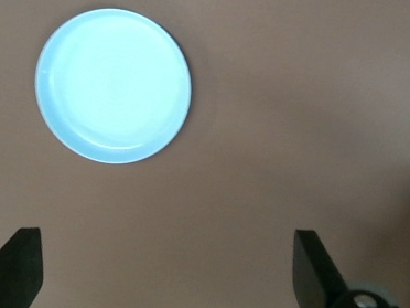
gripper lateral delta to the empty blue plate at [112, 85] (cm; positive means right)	-9
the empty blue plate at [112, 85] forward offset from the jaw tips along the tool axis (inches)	14
